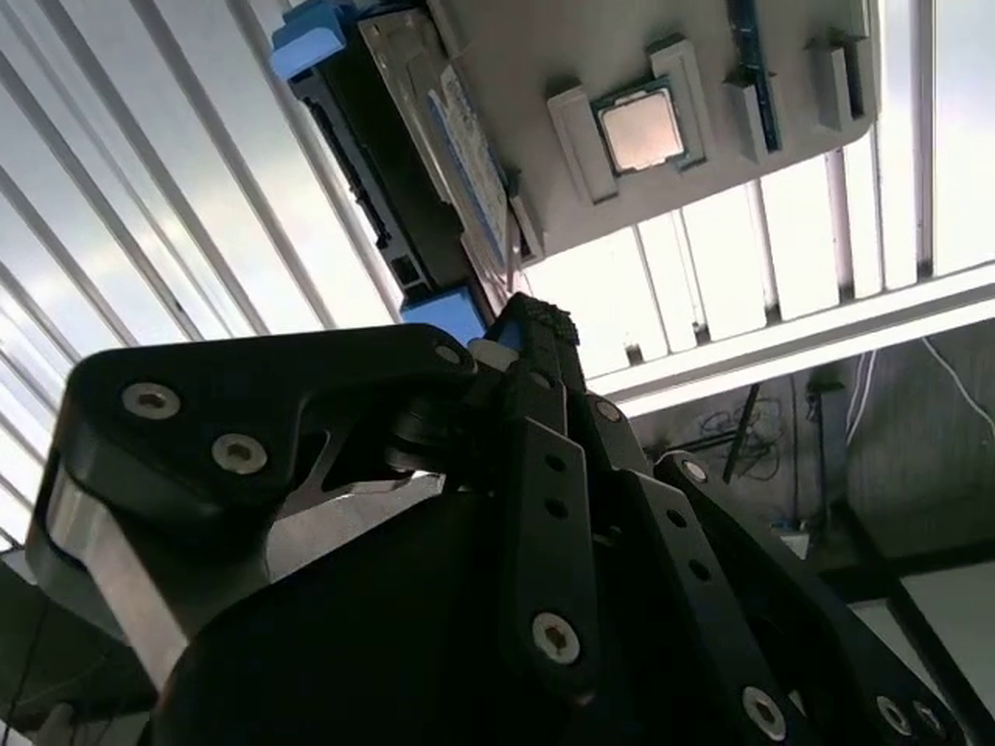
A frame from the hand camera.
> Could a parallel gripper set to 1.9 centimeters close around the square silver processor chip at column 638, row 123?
no
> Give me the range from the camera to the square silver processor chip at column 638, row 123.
roughly 27.7 centimeters
